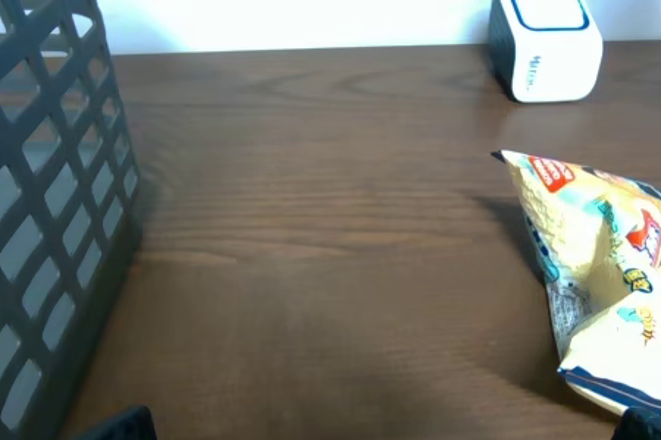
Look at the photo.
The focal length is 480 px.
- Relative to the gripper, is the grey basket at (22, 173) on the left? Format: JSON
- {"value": true}
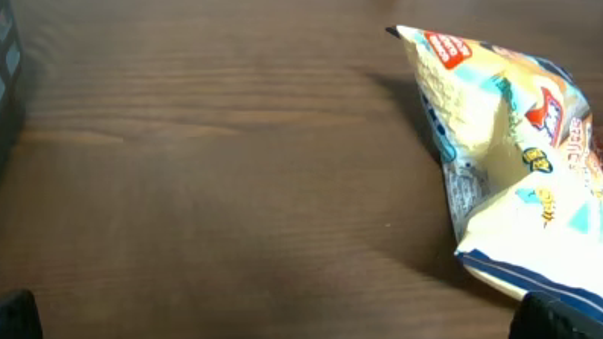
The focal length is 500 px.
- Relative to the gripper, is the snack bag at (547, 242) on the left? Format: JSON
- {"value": false}
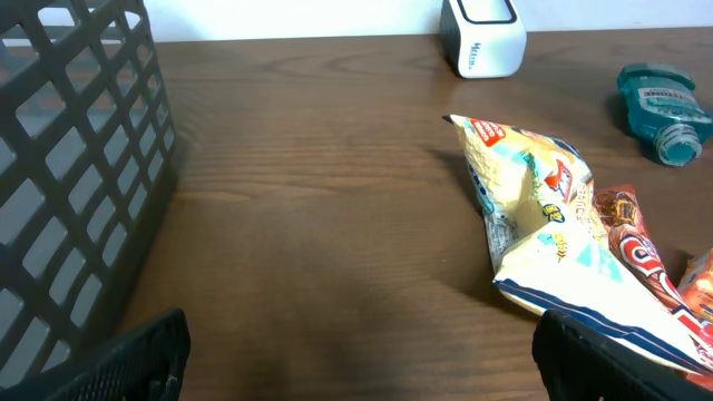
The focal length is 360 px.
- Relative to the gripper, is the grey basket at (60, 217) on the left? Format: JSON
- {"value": true}
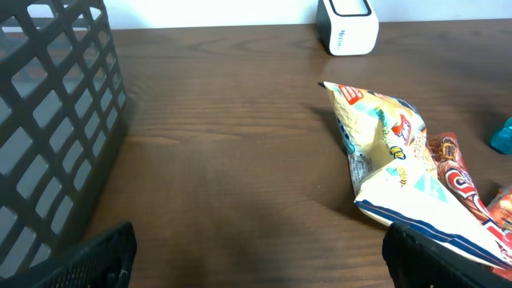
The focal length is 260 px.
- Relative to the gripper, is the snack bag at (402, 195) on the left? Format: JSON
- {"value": false}
